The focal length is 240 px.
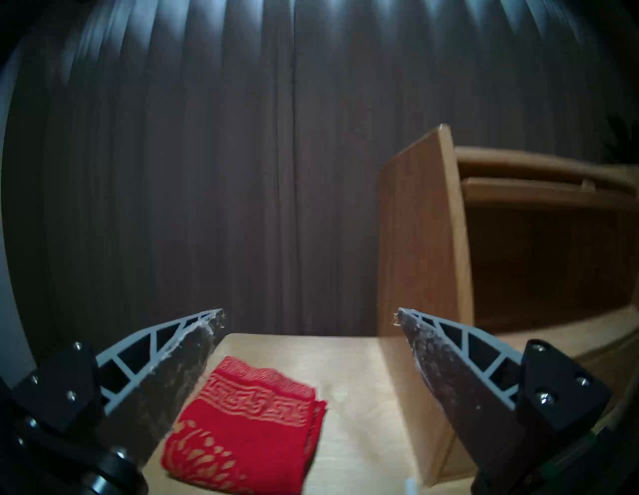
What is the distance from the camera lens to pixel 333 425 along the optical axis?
32.2 centimetres

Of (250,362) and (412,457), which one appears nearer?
(412,457)

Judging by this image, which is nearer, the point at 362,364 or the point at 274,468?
the point at 274,468

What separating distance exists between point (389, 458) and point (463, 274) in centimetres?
25.4

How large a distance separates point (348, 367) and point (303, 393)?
0.124 m

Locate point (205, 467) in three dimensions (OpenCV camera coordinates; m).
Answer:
(-0.126, 0.251, 0.225)

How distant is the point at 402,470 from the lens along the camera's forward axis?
0.242 metres

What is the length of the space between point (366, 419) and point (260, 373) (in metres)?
0.176

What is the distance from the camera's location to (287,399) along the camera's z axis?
334 millimetres

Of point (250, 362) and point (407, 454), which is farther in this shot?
point (250, 362)

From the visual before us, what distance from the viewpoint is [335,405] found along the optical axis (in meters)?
0.358

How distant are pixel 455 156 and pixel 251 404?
0.396m

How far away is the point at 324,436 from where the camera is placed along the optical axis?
0.997ft

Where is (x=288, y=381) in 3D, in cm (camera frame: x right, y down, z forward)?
(-4.4, 21.5, 37.2)

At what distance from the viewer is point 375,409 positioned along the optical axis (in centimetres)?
34.5

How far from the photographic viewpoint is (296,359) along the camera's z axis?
1.569 feet

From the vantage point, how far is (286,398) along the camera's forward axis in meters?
0.336
